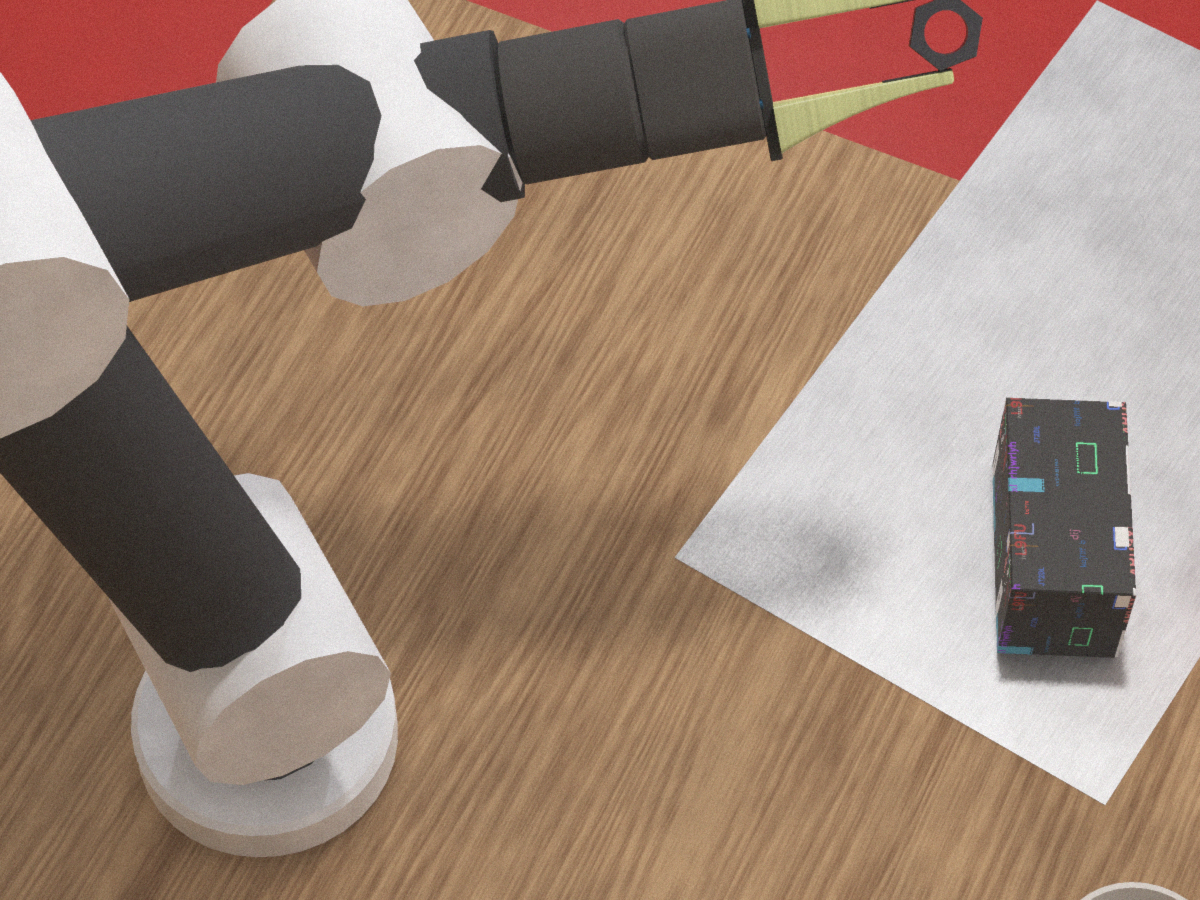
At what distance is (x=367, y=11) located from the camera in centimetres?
145.3

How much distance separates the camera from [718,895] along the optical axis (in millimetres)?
1621

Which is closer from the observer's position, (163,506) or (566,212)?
(163,506)

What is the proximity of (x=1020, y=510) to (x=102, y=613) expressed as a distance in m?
0.518

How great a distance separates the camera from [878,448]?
1770 millimetres

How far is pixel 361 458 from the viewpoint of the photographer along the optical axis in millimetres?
1768

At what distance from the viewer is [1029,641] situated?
1684mm

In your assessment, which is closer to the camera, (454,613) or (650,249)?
(454,613)

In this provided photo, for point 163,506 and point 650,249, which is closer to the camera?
point 163,506

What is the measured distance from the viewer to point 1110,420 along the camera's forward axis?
1.694 meters

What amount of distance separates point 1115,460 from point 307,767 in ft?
1.560

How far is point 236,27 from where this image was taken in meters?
3.140

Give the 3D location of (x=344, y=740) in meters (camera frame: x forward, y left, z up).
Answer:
(1.580, 0.133, -0.152)

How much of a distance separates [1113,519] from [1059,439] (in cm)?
5.8

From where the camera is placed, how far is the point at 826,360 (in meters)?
1.803

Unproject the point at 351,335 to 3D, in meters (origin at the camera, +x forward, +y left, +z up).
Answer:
(1.814, 0.149, 0.069)

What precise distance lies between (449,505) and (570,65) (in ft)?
1.283
